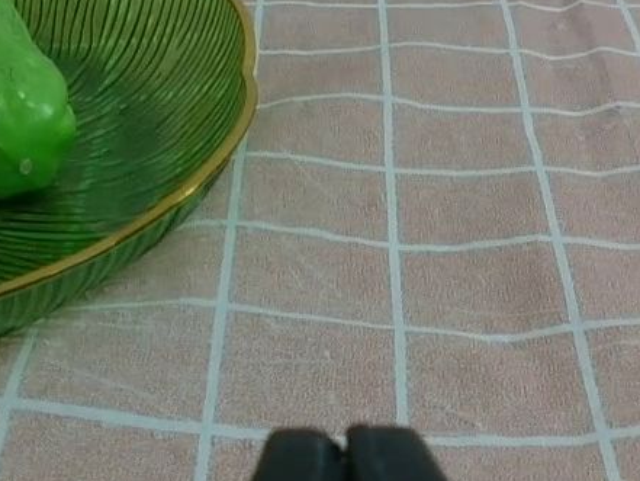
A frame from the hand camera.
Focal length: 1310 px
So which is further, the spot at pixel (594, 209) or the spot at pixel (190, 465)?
It's the spot at pixel (594, 209).

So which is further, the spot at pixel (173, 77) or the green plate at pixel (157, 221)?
It's the spot at pixel (173, 77).

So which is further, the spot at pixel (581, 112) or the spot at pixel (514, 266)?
It's the spot at pixel (581, 112).

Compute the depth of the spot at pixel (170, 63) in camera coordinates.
Roughly 17.4 inches from the viewpoint.

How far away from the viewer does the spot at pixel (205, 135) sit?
The depth is 15.4 inches.

